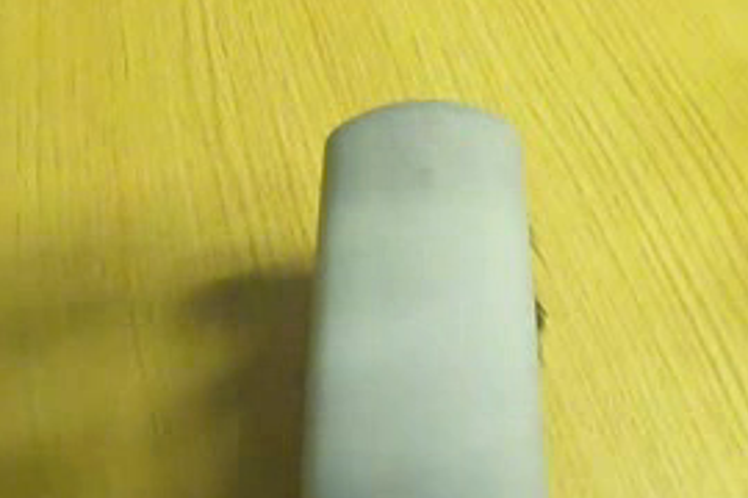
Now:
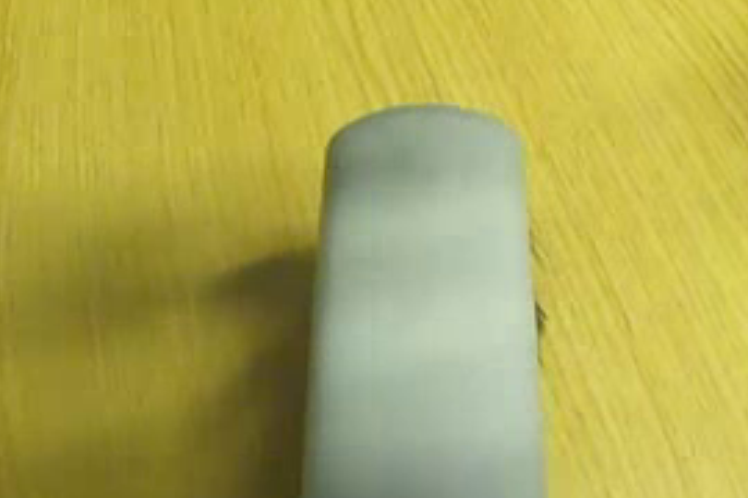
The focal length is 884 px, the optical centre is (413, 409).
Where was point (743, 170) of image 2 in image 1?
[610, 249]
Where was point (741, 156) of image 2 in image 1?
[609, 234]
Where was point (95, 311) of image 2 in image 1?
out of view
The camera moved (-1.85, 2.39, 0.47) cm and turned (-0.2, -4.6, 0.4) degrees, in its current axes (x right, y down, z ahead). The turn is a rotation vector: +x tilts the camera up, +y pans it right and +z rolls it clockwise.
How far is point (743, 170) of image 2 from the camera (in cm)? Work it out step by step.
In image 1: (610, 249)
Lens distortion: too large to triangulate
Depth ≈ 22.2 cm
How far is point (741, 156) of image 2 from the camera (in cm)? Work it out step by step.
In image 1: (609, 234)
Lens distortion: too large to triangulate
Depth ≈ 22.4 cm
